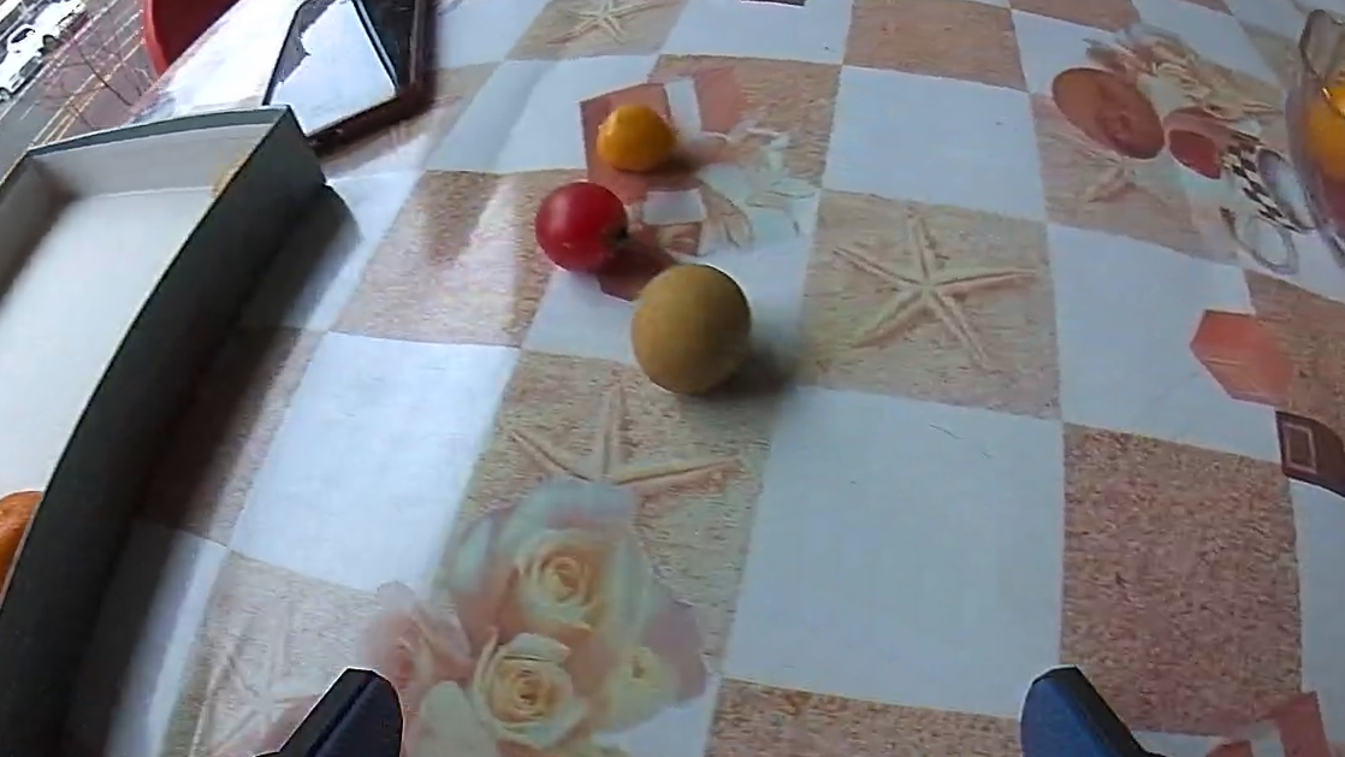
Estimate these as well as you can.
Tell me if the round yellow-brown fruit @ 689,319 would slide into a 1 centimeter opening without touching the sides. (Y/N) N
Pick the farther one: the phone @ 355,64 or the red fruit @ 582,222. The phone
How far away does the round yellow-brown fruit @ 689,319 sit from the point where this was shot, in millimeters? 148 millimeters
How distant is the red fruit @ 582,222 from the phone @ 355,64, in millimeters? 174 millimeters
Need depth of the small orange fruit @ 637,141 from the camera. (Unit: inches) 7.5 inches
